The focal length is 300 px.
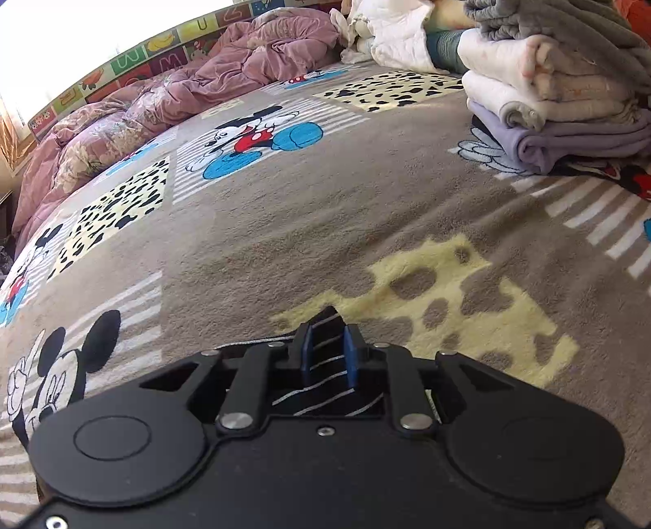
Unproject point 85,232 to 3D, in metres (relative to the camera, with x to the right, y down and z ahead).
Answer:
(-0.432, -0.052, 0.412)

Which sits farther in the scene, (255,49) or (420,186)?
(255,49)

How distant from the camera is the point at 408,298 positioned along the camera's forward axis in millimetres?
172

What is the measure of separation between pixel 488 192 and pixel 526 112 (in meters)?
0.090

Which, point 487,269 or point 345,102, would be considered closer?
point 487,269

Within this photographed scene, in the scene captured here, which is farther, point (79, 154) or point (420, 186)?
point (79, 154)

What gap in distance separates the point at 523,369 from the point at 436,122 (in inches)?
12.88

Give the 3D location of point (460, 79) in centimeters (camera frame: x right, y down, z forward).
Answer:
(27.3, -37.5, 49.5)

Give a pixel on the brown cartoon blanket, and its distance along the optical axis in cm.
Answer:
(325,228), 23.3 cm

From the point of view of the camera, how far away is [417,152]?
29.4 cm

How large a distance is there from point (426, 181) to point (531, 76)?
0.480 feet

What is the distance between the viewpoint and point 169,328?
0.192m

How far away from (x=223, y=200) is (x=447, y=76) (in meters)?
0.545

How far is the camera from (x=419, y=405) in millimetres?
64

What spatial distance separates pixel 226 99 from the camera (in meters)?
0.908

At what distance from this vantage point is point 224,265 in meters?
0.227

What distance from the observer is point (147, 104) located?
2.824ft

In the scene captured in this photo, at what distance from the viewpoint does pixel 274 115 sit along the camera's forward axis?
0.548 m
